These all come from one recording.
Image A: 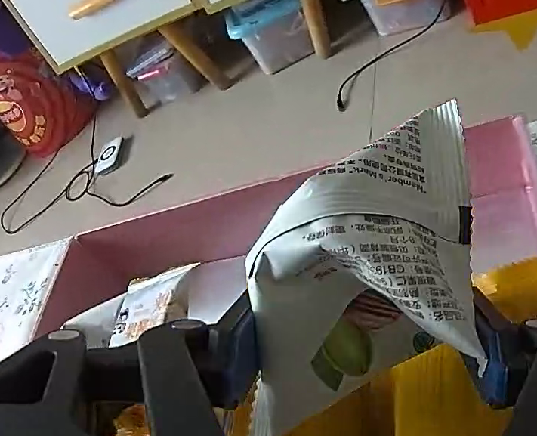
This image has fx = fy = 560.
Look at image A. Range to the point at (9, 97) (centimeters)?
roughly 122.8 centimetres
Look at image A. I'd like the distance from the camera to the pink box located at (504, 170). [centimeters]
roughly 22.7 centimetres
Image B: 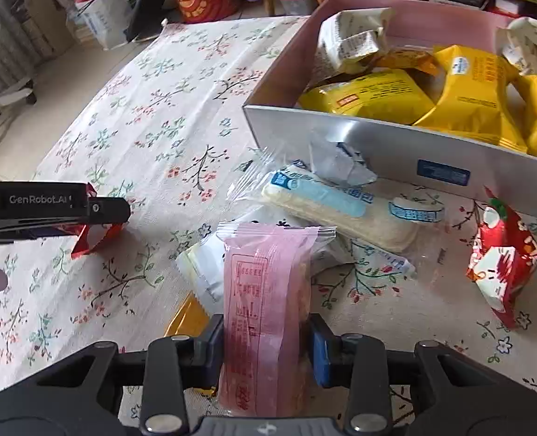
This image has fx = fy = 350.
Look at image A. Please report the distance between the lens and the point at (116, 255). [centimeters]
roughly 31.1 centimetres
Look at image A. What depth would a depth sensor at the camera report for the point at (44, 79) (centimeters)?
roughly 123.5 centimetres
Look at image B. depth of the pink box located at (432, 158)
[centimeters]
roughly 17.2 centimetres
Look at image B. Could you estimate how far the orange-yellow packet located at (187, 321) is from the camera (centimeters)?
roughly 17.9 centimetres
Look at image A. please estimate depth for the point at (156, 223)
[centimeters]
roughly 29.0 centimetres
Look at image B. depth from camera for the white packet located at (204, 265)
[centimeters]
roughly 18.5 centimetres
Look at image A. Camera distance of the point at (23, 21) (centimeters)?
roughly 101.4 centimetres
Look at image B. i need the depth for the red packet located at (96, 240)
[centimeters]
roughly 22.0 centimetres
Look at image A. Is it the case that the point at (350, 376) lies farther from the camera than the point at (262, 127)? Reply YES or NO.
NO
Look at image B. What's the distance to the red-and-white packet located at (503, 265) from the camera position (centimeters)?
roughly 12.6 centimetres
